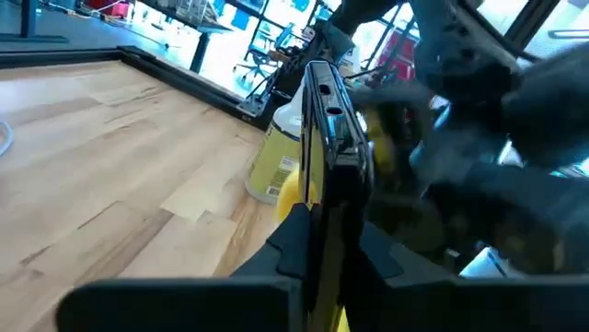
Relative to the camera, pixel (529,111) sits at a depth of 18.2 centimetres.
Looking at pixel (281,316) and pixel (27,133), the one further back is pixel (27,133).
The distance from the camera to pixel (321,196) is 7.5 centimetres.
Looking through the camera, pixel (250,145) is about 59.9 centimetres away.
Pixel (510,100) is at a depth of 19.1 centimetres.
